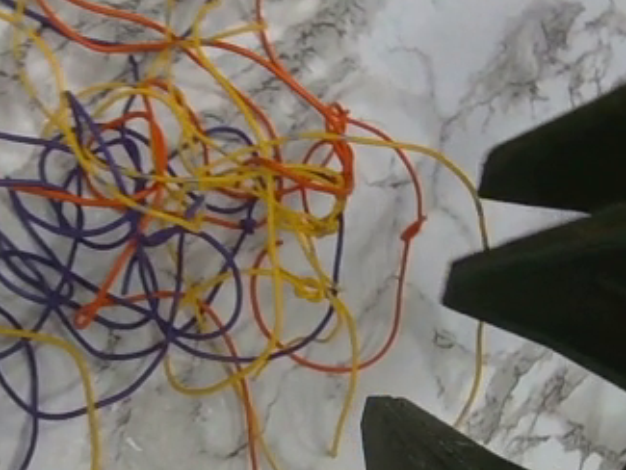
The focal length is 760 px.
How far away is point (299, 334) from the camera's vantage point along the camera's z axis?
0.927ft

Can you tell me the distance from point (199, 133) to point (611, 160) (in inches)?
5.12

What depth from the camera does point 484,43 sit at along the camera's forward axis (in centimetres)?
37.3

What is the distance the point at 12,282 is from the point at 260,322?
92 millimetres

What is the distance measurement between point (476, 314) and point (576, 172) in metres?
0.06

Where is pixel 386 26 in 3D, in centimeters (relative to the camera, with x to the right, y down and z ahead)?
(2.9, -8.6, 33.4)

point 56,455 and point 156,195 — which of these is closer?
point 56,455

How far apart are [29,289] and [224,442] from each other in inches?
3.39

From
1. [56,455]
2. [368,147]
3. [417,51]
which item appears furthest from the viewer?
[417,51]

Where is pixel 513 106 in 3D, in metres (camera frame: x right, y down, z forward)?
(0.092, -0.059, 0.379)

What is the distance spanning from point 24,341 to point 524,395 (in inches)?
9.25

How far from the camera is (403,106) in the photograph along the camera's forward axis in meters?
0.33

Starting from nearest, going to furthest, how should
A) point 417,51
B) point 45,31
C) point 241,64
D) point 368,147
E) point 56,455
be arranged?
1. point 56,455
2. point 45,31
3. point 241,64
4. point 368,147
5. point 417,51

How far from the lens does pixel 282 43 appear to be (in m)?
0.30

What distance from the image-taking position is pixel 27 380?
217 millimetres

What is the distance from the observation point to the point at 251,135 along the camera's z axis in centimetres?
28.3

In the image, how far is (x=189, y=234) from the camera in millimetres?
259

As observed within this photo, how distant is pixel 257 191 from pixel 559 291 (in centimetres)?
11.6

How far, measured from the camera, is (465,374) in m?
0.33

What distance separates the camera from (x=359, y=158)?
0.31 metres

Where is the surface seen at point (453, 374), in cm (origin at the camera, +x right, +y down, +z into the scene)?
(5.9, 6.0, 33.0)

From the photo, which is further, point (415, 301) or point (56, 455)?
point (415, 301)

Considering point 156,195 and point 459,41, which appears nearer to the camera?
point 156,195
